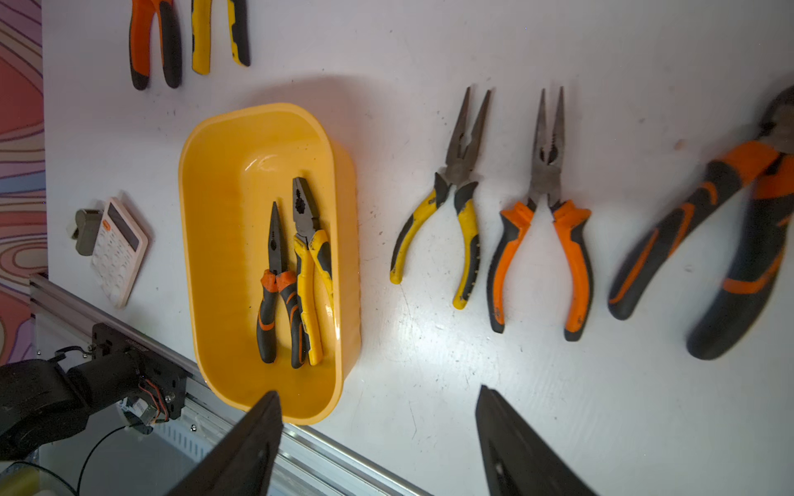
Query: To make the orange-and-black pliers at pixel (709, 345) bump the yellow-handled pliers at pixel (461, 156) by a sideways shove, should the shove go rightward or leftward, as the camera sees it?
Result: Leftward
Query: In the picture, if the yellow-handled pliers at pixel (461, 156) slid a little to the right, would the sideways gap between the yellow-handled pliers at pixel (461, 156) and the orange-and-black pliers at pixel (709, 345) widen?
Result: No
